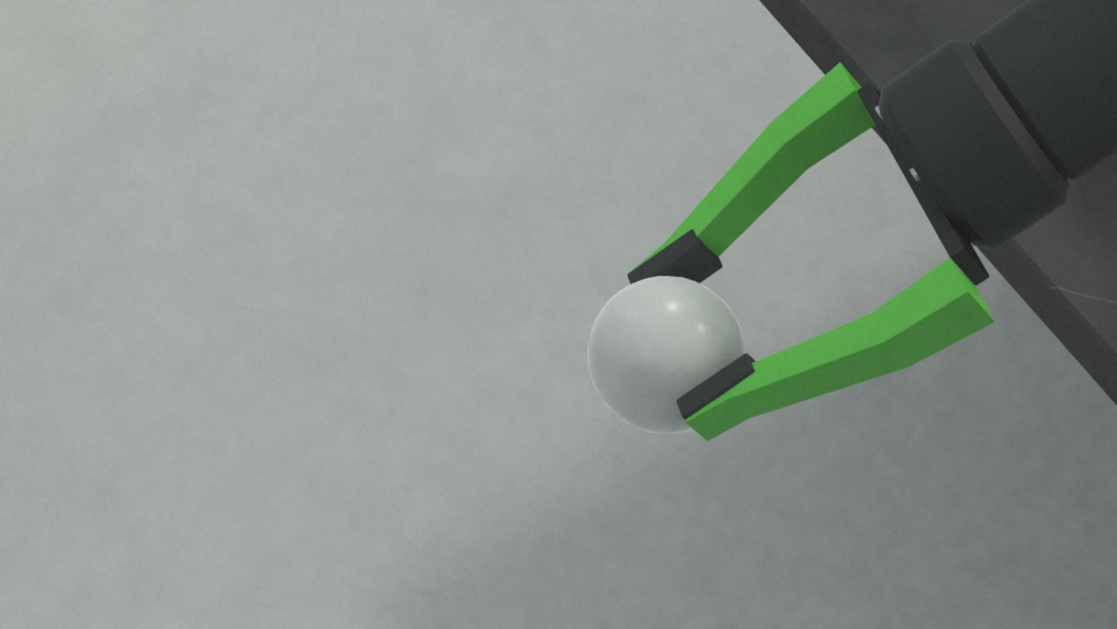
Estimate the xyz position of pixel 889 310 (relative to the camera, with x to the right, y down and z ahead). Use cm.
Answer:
(10.9, -0.1, 68.5)

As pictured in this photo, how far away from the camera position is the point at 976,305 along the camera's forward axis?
67.3 cm

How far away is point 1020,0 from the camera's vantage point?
3.367ft

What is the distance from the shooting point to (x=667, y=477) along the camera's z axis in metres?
1.604

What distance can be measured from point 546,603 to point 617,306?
0.845 metres

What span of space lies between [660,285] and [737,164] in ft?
0.201

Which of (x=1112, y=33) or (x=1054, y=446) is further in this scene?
(x=1054, y=446)

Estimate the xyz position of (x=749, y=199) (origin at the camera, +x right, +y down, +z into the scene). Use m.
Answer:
(0.070, -0.042, 0.760)

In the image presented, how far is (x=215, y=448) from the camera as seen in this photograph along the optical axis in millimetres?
1628

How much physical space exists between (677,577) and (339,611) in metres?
0.255

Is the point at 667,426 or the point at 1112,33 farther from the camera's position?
the point at 667,426

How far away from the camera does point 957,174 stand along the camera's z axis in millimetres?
682

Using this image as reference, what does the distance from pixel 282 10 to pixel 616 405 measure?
1205 millimetres

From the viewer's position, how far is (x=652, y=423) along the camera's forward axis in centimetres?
73.4

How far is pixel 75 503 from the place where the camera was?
1.605 metres

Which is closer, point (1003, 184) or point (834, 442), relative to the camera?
point (1003, 184)

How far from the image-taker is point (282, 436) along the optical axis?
1633mm
